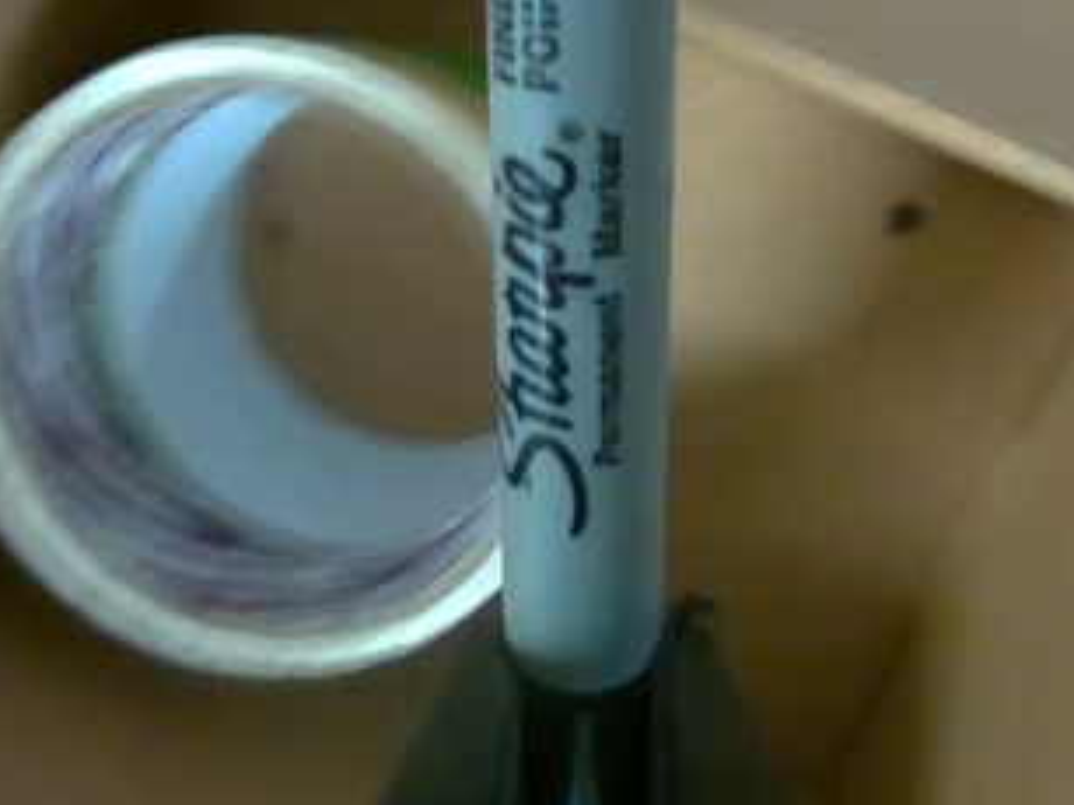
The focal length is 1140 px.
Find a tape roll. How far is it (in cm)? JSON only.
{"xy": [264, 537], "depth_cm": 18.1}
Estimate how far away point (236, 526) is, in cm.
18.1
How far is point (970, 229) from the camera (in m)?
0.221
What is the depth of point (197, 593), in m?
0.161
